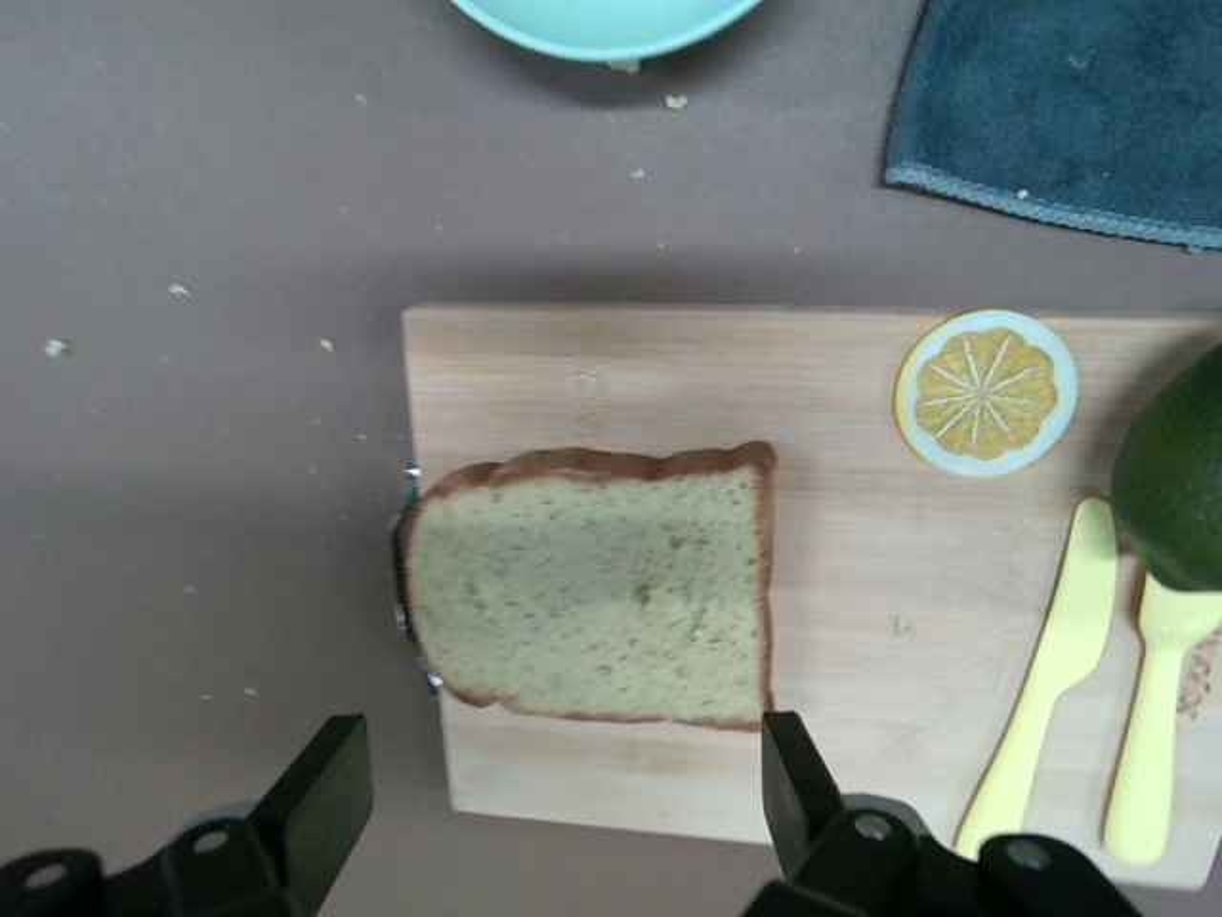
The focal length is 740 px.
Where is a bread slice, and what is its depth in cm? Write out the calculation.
Position in the image: (587, 583)
Opposite edges: (405, 577), (767, 585)
Apparent span = √((767 − 405)² + (585 − 577)²) = 362 px
Actual span ≈ 14.0 cm
Distance from the camera = focal length × actual span ÷ apparent span = 740 × 14.0 ÷ 362 = 28.6 cm
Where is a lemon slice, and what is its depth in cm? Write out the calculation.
Position in the image: (986, 390)
Opposite edges: (896, 393), (1075, 393)
Apparent span = 1075 − 896 = 179 px
Actual span ≈ 5.9 cm
Distance from the camera = focal length × actual span ÷ apparent span = 740 × 5.9 ÷ 179 = 24.4 cm
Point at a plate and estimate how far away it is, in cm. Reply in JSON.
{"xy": [579, 29], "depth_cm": 21.8}
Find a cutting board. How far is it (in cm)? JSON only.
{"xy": [913, 574], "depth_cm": 28.0}
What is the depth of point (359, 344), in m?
0.293
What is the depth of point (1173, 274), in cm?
24.3
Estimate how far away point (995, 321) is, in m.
0.244
